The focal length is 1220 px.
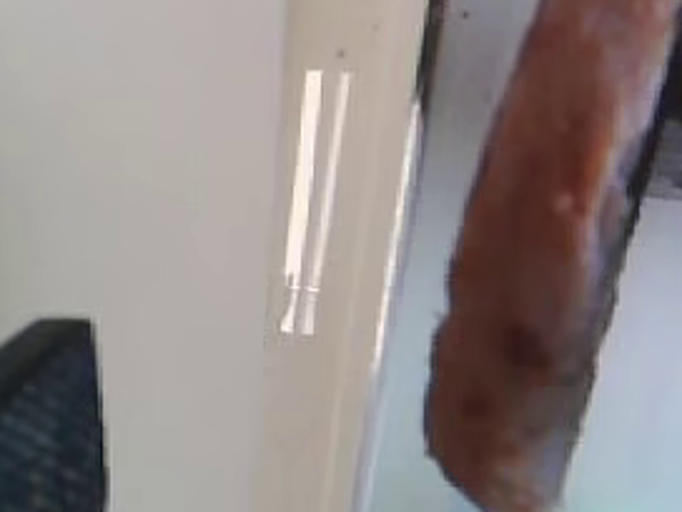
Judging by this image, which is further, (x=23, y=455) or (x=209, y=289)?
(x=209, y=289)

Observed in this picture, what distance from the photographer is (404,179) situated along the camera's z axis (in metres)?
0.214

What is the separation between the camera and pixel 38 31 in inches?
8.25

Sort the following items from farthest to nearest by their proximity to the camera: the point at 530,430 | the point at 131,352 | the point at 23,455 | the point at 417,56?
the point at 131,352, the point at 417,56, the point at 530,430, the point at 23,455

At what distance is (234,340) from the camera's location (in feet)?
0.749

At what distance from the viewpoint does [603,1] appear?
0.381 feet

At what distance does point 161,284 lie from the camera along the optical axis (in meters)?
0.225

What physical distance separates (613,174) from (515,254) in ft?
0.041

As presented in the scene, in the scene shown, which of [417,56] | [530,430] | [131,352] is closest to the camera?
[530,430]

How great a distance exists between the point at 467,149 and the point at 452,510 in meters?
0.072

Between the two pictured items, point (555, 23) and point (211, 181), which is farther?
point (211, 181)

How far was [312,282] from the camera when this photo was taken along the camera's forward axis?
222mm

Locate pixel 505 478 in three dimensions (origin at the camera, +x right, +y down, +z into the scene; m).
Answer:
(0.018, 0.023, 0.132)

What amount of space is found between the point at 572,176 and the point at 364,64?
0.097m

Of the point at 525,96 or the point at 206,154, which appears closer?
the point at 525,96

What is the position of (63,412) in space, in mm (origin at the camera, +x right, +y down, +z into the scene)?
(-25, 14, 113)

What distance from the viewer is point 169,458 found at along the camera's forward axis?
0.239 m

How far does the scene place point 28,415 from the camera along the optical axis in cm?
10.5

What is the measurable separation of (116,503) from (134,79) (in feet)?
0.275

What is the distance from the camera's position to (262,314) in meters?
0.226

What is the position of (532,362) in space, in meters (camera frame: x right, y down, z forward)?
(0.019, 0.011, 0.121)
